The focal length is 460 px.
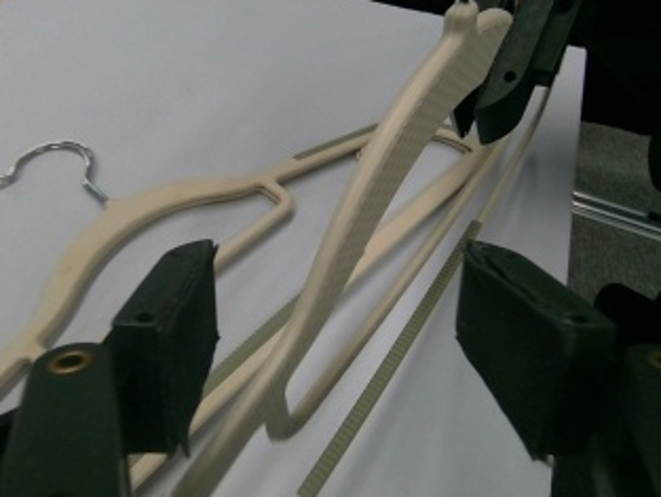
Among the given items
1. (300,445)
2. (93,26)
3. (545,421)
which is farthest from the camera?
(93,26)

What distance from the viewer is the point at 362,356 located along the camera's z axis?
0.723 ft

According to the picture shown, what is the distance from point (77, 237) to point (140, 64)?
176mm

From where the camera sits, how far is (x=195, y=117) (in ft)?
1.03

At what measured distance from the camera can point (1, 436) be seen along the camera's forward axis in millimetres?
60

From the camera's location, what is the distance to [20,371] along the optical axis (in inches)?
7.59

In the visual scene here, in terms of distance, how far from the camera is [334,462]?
0.622 ft

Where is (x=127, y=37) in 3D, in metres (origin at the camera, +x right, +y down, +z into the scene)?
(-0.170, -0.177, 0.368)

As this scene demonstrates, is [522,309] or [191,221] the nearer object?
[522,309]

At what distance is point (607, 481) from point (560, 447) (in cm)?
1.0

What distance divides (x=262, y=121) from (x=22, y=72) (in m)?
0.19

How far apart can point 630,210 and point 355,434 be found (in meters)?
1.22

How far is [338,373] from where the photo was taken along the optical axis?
213 millimetres

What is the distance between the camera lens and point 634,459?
64 mm

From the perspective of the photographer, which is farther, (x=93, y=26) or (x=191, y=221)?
(x=93, y=26)

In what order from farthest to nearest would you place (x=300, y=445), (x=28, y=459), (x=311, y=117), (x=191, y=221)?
(x=311, y=117) → (x=191, y=221) → (x=300, y=445) → (x=28, y=459)

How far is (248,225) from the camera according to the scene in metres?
0.26

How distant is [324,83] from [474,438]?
0.877 ft

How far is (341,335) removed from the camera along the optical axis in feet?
0.74

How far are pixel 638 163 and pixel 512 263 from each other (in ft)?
4.83

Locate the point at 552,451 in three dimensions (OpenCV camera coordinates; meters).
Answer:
(0.036, 0.033, 0.077)

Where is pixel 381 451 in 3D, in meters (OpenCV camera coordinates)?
(0.021, 0.085, 0.195)

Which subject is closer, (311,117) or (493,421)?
(493,421)
